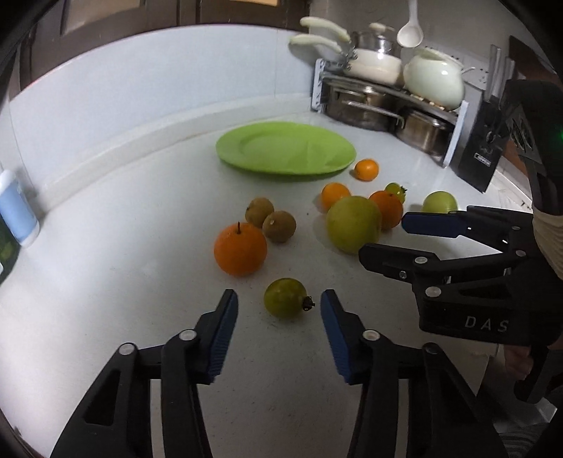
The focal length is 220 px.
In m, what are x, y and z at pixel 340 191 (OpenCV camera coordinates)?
(0.062, -0.048, 0.212)

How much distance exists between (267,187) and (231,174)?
0.061 meters

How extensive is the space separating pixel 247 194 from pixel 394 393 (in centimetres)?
23.8

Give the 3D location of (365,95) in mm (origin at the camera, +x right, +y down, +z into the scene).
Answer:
(205, -342, 404)

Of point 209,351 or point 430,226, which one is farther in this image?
point 430,226

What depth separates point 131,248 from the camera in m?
0.186

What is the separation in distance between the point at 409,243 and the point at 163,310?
244mm

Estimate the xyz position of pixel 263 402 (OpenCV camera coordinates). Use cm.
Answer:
(-1.0, 10.2, 10.7)

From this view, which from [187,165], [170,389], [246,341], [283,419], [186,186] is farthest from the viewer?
[187,165]

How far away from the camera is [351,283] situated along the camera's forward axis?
0.559ft

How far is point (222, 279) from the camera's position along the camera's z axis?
6.68 inches

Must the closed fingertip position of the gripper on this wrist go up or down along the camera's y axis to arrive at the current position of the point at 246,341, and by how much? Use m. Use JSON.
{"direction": "down", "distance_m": 0.035}

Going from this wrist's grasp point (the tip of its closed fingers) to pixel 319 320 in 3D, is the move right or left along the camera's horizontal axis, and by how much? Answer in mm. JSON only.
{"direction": "right", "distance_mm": 29}

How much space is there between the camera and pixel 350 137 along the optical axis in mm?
411

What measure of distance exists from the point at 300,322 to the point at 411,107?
0.558 metres

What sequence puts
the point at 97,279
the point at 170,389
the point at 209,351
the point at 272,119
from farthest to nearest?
the point at 272,119 → the point at 97,279 → the point at 209,351 → the point at 170,389

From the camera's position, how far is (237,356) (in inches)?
5.03

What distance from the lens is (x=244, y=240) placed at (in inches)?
6.03

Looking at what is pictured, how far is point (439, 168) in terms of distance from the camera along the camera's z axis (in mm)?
362

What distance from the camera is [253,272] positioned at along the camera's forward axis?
0.175 meters

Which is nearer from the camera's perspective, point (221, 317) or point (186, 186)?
point (221, 317)

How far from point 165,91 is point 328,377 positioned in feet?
1.553

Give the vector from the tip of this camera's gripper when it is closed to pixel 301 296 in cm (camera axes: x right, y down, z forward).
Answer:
(1.5, 0.4, 1.0)

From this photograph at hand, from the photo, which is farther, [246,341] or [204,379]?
[246,341]

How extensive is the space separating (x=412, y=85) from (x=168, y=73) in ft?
1.650

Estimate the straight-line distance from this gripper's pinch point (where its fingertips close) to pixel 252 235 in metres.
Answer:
0.050

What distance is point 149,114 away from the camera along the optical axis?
0.988ft
